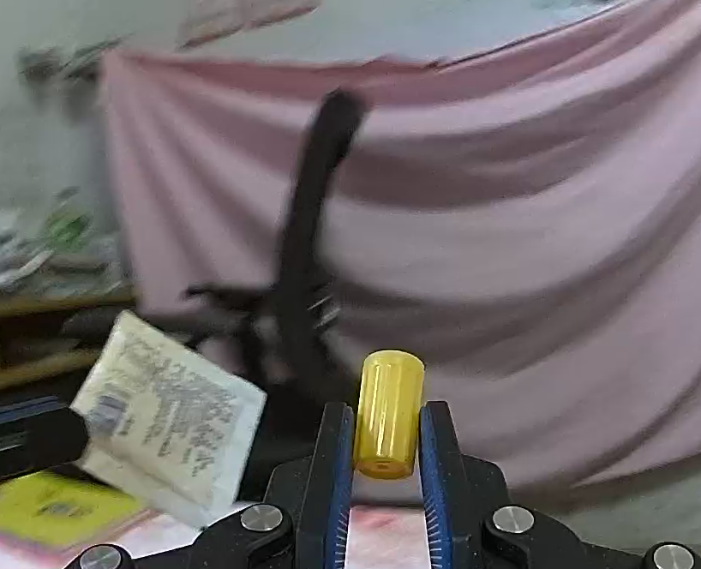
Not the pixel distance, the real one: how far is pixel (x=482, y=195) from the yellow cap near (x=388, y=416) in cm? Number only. 99.1
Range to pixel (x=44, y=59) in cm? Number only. 119.8
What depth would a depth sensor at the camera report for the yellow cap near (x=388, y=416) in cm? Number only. 11.6
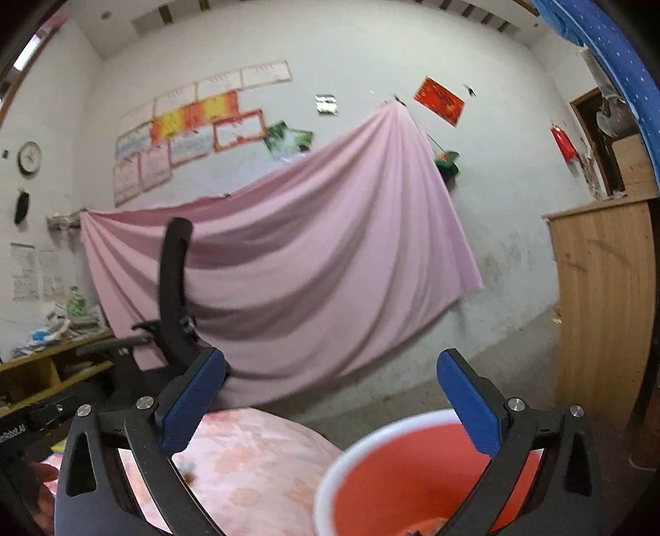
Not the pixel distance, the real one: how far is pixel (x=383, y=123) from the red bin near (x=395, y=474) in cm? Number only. 142.8
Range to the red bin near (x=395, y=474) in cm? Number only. 26.3
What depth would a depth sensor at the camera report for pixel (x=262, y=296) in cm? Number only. 102.8
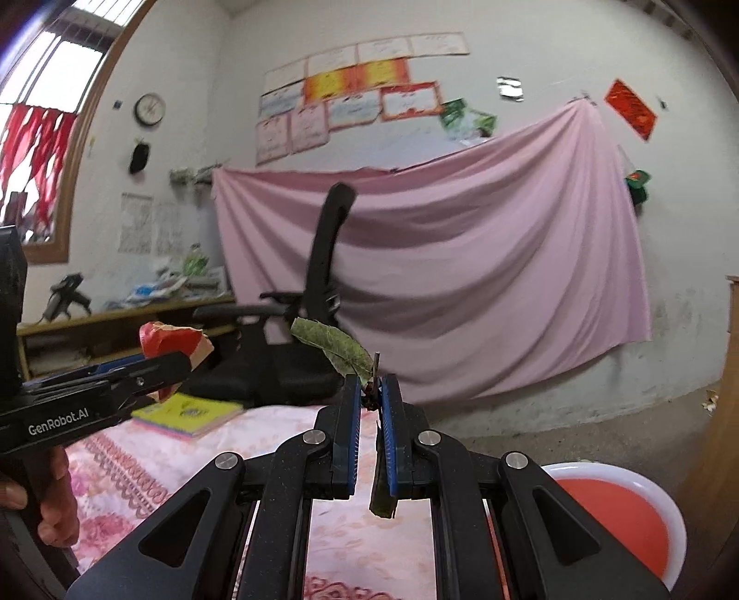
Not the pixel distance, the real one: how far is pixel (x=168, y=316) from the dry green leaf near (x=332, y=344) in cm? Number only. 103.6
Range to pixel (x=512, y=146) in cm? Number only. 90.3
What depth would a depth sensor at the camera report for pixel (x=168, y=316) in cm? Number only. 87.4
